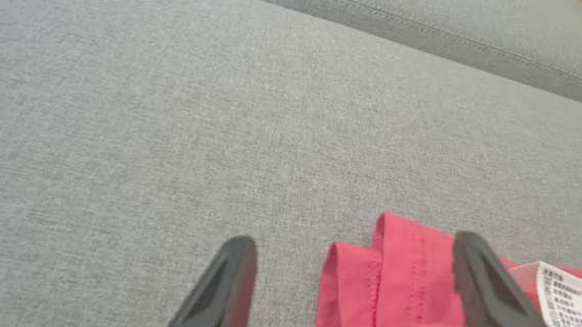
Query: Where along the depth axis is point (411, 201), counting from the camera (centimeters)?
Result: Approximately 24 cm.
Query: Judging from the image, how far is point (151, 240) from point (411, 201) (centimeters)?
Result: Approximately 12 cm.
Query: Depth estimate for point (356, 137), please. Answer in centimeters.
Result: Approximately 27 cm.
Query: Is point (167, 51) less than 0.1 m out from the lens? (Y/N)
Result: N.
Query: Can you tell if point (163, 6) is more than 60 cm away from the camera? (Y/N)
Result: N.
